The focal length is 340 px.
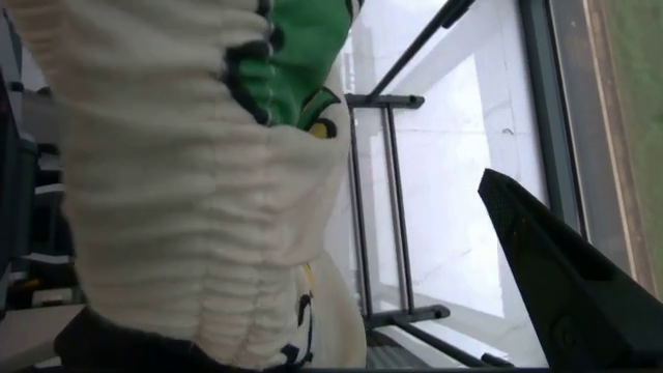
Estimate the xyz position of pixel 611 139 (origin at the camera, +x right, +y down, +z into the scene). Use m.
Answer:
(0.906, -0.153, 1.069)

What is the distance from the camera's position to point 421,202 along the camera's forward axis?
113.2cm

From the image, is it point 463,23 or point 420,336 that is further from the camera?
point 463,23

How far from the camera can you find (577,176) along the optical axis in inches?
46.01

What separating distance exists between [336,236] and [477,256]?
0.49 m

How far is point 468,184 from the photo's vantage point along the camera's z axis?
3.836 feet

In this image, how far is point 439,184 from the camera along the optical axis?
1.15 metres

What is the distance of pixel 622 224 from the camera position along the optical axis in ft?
3.46

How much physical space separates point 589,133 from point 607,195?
8.54 inches

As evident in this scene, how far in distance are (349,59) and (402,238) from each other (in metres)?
0.63

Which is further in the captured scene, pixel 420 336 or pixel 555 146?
pixel 555 146

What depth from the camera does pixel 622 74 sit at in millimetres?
1030

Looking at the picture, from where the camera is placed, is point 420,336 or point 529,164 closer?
point 420,336

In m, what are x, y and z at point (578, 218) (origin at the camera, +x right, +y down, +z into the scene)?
(0.861, 0.108, 1.155)

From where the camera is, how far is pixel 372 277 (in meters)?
1.07

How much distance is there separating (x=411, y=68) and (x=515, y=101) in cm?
41.7

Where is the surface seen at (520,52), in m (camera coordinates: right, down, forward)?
(0.722, -0.511, 1.264)

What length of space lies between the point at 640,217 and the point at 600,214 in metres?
0.11

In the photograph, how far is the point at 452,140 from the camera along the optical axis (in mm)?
1181

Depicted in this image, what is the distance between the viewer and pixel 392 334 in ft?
3.27

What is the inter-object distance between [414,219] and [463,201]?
0.19m
